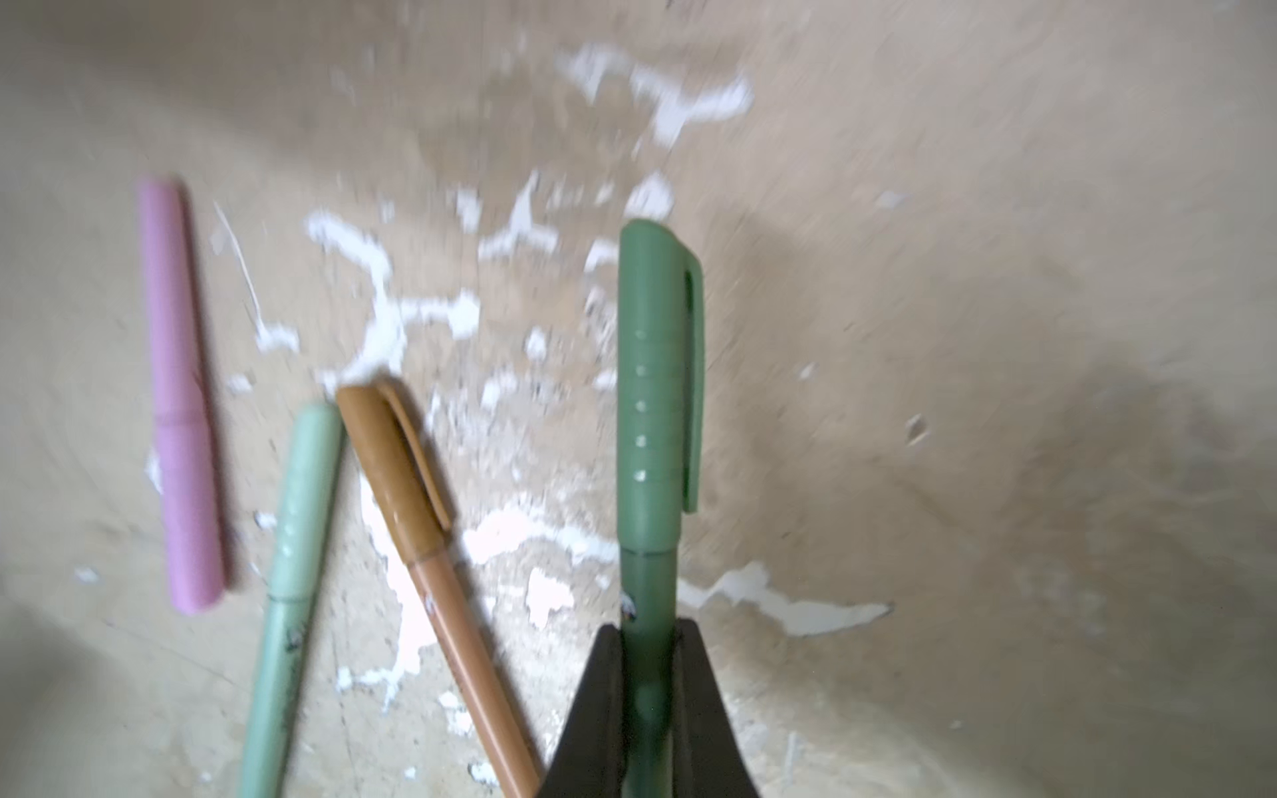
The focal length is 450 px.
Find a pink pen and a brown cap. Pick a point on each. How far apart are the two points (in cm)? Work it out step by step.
Pink pen: pixel (183, 441), depth ≈ 14.6 cm
Brown cap: pixel (379, 425), depth ≈ 14.2 cm
Offset in the image plane ≈ 6.6 cm
Depth offset = 14.6 − 14.2 = 0.4 cm
Straight-line distance = √(offset in the image plane² + depth offset²) = √(6.6² + 0.4²) = 6.6 cm
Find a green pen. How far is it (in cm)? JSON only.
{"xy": [662, 294], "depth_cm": 8.1}
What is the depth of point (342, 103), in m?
0.160
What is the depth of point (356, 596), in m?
0.150
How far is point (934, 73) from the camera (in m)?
0.148
